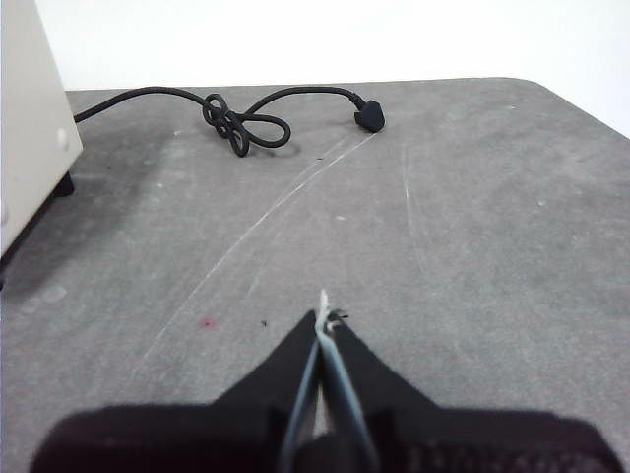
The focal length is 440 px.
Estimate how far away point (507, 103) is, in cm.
63.0
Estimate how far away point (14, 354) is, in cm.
26.2
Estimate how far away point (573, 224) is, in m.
0.377
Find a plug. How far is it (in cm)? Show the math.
Position in the image: (370, 118)
Edges: (361, 106), (382, 127)
Span in pixels = √((382 − 361)² + (127 − 106)²) = 30 px
Actual span ≈ 3.6 cm
Depth = focal length × actual span ÷ span in pixels = 440 × 3.6 ÷ 30 = 52.8 cm
